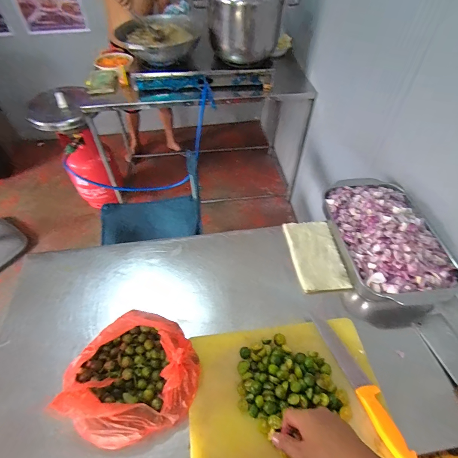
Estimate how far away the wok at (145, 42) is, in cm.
136.4
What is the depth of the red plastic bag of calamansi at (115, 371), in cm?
61.7
